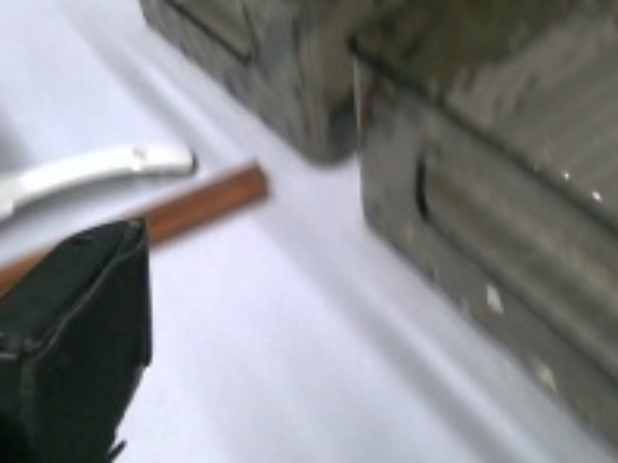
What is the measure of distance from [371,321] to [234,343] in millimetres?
44

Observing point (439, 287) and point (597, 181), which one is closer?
point (439, 287)

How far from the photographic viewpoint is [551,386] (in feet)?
0.63

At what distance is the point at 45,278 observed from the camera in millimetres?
78

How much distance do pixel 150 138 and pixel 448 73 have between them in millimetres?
130

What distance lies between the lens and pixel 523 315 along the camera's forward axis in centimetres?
18.3

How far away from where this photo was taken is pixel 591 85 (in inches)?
10.92

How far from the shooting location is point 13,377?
6.3 cm

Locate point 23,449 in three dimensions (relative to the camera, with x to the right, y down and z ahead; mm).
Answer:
(-27, 21, 65)

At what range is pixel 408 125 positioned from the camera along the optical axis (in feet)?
0.60

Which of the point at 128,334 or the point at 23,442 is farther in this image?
the point at 128,334

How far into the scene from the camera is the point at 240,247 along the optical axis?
243 mm

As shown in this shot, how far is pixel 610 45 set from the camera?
28.6 cm

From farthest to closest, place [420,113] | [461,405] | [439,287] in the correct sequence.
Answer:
[439,287] > [461,405] > [420,113]

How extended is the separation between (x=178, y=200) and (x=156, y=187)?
0.062 ft

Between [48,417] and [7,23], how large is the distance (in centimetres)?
34.4

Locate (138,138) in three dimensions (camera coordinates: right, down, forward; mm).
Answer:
(-72, -40, 287)

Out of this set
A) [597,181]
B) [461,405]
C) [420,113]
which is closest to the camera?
[420,113]

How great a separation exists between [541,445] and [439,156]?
3.34 inches

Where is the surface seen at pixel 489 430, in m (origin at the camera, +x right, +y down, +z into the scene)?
(0.051, 0.056, 0.191)

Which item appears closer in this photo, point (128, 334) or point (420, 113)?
point (128, 334)

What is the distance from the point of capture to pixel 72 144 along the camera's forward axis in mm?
289

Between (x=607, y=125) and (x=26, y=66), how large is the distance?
10.54 inches
